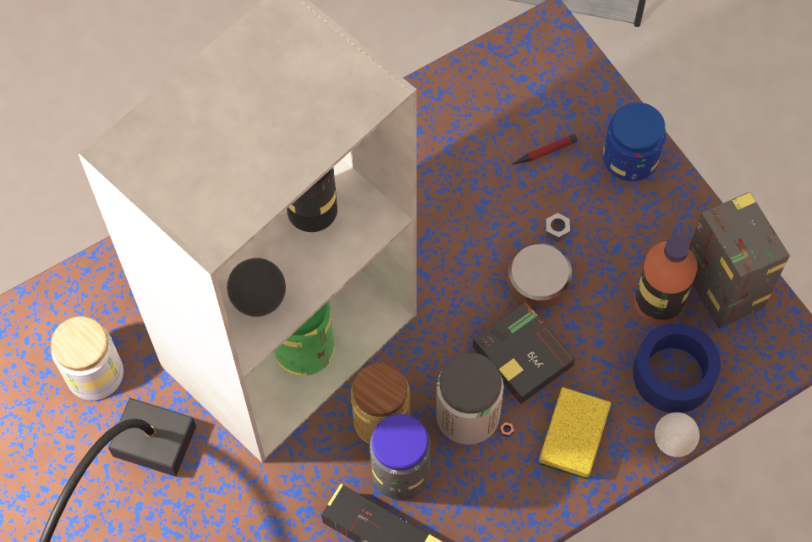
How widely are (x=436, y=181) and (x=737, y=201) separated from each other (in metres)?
0.432

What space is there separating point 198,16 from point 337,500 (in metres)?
1.633

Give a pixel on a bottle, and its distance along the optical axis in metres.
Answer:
(666, 281), 2.046 metres

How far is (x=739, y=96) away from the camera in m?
3.295

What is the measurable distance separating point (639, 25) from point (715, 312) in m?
1.354

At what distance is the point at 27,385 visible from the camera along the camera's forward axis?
2125mm

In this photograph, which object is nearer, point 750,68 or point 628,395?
point 628,395

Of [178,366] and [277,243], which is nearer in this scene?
[277,243]

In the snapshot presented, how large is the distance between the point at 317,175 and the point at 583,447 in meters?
0.643

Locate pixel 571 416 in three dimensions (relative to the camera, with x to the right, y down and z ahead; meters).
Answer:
(0.213, 0.187, 2.077)

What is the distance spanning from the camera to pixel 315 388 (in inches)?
83.24

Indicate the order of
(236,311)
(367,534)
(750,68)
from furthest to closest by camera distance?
(750,68) > (367,534) > (236,311)

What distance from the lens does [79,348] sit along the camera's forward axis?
6.633ft

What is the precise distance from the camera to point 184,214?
5.185ft

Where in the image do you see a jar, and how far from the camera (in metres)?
[634, 141], 2.166 metres

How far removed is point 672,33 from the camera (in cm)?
336.0

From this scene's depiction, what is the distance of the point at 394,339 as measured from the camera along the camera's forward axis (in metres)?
2.150

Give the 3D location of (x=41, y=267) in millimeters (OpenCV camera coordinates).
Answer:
(-712, -7, 3141)

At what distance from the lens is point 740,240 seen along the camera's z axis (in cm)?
202.3
